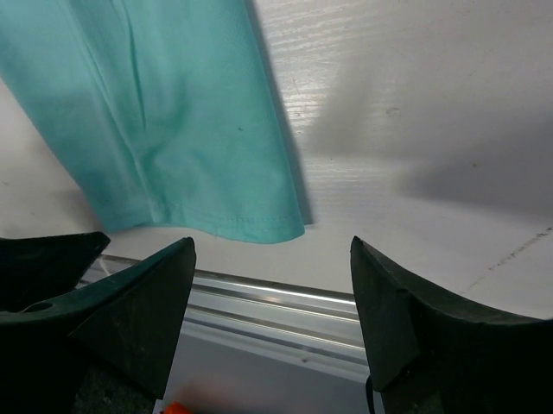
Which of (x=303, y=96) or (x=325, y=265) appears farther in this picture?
(x=325, y=265)

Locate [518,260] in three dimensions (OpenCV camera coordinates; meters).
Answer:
(0.113, 0.027, 0.162)

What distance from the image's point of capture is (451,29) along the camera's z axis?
12.5 cm

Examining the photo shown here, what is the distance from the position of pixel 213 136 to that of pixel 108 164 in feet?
0.372

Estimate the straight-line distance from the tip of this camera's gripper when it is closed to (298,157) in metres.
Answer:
0.058

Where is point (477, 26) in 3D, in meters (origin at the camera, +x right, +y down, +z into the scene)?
(0.070, -0.065, 0.121)

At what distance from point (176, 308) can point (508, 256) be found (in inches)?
6.04

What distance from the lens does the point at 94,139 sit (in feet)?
0.828

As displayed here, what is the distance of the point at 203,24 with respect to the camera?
16.5 centimetres

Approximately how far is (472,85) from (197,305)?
283 millimetres

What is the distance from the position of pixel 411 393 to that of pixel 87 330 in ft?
0.237

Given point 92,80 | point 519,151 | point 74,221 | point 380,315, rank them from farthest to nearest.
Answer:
1. point 74,221
2. point 92,80
3. point 519,151
4. point 380,315

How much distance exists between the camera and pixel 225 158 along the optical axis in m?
0.202

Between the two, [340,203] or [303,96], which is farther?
[340,203]

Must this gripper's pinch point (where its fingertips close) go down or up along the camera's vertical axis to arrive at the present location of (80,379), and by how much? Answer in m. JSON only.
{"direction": "down", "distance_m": 0.017}

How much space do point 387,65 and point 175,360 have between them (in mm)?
417

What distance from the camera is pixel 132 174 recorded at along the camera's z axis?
0.252m

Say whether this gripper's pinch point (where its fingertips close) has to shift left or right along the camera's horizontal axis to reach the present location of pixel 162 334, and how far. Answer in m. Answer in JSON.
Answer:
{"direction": "left", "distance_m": 0.034}

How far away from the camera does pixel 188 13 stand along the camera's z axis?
0.166 meters

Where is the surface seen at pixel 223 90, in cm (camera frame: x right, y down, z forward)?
(-3.2, -6.1, 18.0)

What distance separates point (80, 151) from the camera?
0.265 metres

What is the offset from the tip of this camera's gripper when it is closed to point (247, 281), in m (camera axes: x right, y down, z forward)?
(-0.023, 0.042, 0.118)

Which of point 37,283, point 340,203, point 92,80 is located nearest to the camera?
point 340,203

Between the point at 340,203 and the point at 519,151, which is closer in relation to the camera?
the point at 519,151

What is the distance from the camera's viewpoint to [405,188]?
0.548ft

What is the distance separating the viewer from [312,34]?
14.7cm

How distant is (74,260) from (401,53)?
266mm
